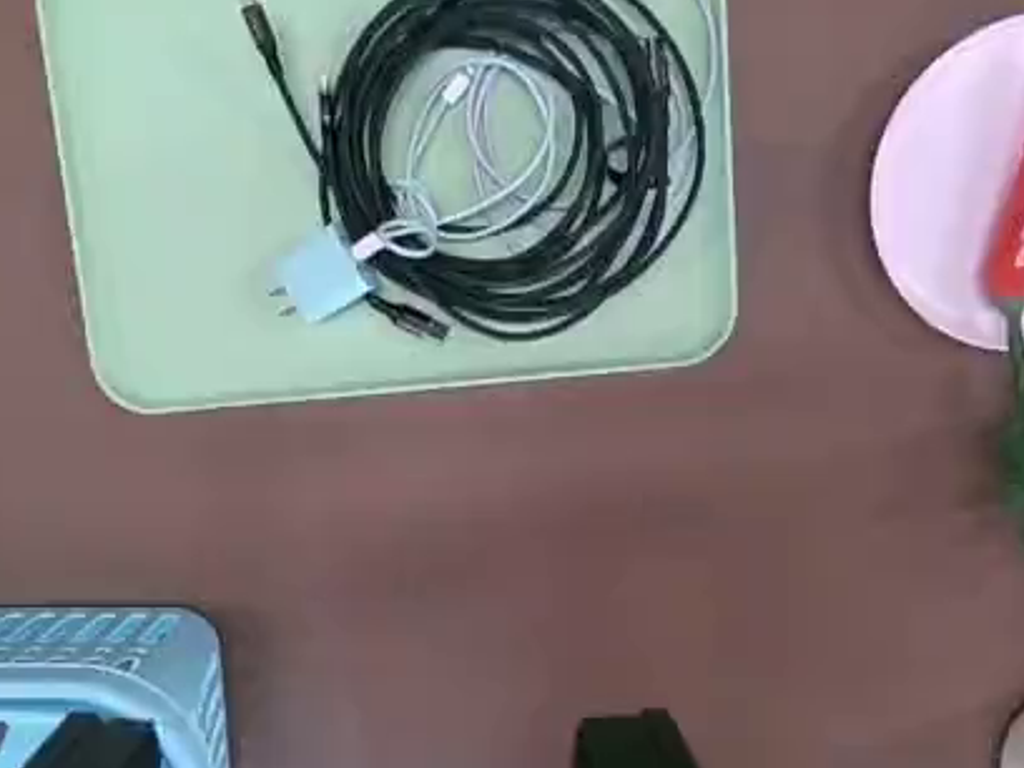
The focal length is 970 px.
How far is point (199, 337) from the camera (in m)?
0.574
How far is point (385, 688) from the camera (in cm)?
61.3
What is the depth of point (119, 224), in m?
0.563
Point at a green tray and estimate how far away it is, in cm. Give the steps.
Position in the image: (189, 184)
Endpoints: (63, 176), (727, 116)
Apparent size = sqrt((727 - 63)^2 + (176 - 116)^2) = 667 px
Physical size: about 38.0 cm
Depth = focal length * physical size / apparent size = 970 * 38.0 / 667 = 55.3 cm
